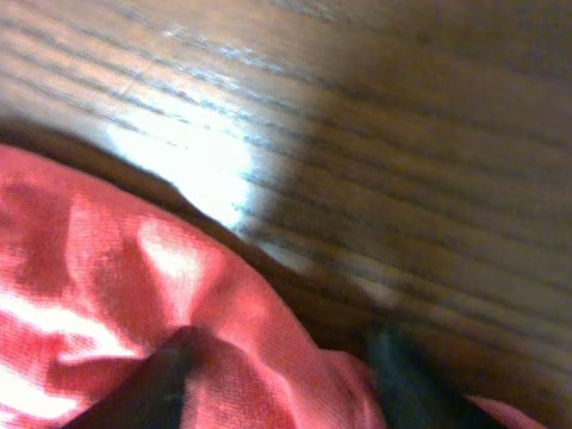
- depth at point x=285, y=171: 8 cm.
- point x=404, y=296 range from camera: 9 cm.
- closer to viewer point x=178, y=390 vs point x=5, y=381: Point x=178, y=390.
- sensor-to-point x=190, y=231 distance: 9 cm.
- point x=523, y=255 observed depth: 8 cm.
